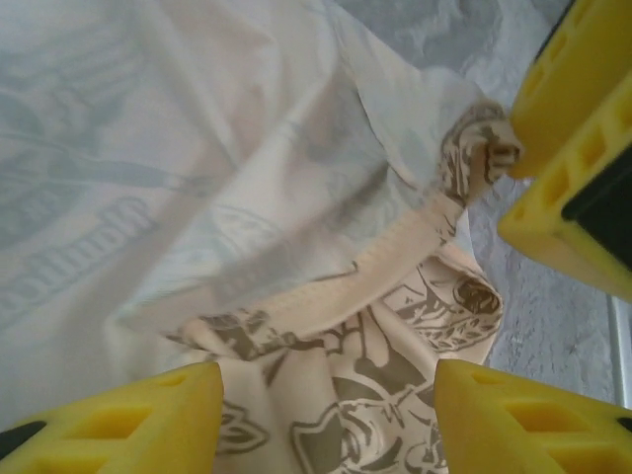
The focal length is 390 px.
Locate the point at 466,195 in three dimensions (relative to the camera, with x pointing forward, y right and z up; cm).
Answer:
(13.3, 5.0, 1.5)

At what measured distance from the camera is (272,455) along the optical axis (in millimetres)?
116

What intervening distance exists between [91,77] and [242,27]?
0.076 m

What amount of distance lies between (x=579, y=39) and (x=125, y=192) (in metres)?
0.157

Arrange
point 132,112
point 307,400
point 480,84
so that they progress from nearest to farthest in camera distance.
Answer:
point 307,400
point 132,112
point 480,84

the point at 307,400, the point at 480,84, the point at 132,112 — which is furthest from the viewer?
the point at 480,84

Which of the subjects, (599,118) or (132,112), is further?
(132,112)

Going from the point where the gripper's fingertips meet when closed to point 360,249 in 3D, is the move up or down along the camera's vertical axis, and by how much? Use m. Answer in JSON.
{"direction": "up", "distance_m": 0.031}

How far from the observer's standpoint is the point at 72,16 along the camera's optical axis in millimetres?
167

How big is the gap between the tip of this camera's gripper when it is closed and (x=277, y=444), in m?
0.040

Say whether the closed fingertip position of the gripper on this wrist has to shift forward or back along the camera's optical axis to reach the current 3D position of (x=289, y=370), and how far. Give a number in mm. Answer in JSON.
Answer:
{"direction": "forward", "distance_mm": 37}

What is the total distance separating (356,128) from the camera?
18.1 centimetres

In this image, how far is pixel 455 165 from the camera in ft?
0.429

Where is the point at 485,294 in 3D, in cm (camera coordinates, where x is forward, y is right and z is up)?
(16.9, 7.2, -2.5)

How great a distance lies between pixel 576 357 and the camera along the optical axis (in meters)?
0.188

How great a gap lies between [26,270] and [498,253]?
200mm

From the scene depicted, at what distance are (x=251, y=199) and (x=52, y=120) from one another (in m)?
0.093

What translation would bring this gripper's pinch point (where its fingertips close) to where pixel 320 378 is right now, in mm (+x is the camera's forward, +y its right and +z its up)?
(40, -1, -13)

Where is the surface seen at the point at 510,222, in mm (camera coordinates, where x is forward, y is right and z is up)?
(106, 52, 4)

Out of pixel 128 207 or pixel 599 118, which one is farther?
pixel 128 207

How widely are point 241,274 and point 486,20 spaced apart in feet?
0.828

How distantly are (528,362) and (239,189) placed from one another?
0.154 m

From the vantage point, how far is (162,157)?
0.517 ft

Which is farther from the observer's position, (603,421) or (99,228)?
(99,228)

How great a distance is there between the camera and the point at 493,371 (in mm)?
82

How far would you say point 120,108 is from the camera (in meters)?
0.159

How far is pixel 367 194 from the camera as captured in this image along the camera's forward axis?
0.523 feet
